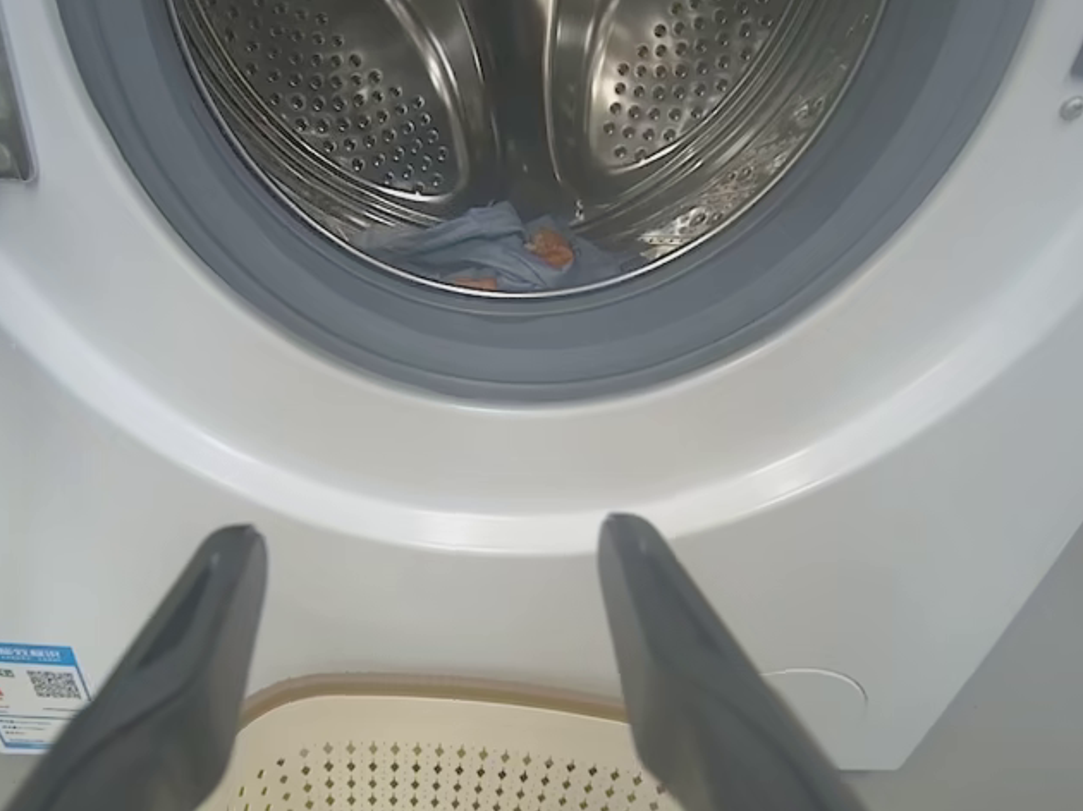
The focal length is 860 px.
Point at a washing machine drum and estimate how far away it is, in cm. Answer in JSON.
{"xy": [544, 54], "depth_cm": 60.2}
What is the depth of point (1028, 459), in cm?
38.4
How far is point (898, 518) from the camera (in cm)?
40.5
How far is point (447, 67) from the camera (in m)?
0.604
